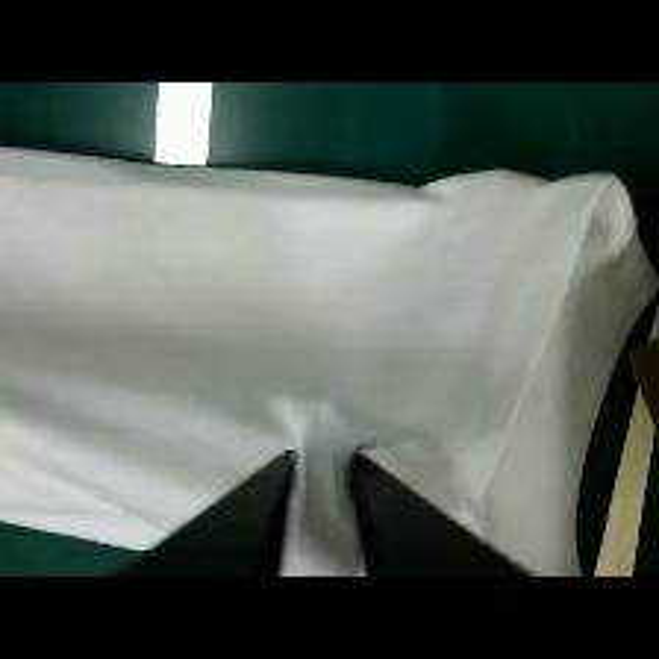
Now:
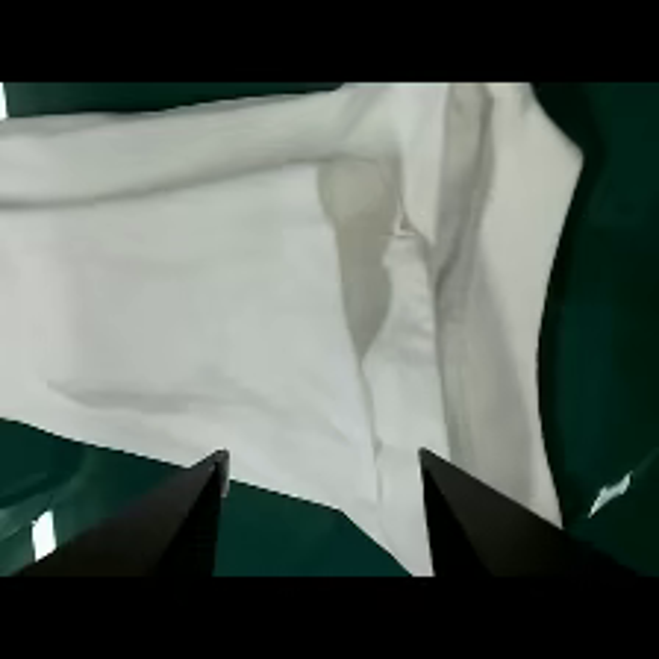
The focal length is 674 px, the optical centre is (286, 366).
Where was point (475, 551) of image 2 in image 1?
on the gripper
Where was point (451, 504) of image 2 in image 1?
on the gripper
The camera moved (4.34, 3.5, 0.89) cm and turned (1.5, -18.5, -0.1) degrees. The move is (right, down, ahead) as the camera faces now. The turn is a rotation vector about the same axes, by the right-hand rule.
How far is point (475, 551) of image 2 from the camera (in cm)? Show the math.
Match in image 1: it moves with the camera, so can't triangulate
Estimated depth ≈ 12.2 cm
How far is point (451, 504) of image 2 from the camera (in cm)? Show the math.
Match in image 1: it moves with the camera, so can't triangulate
Estimated depth ≈ 13.4 cm
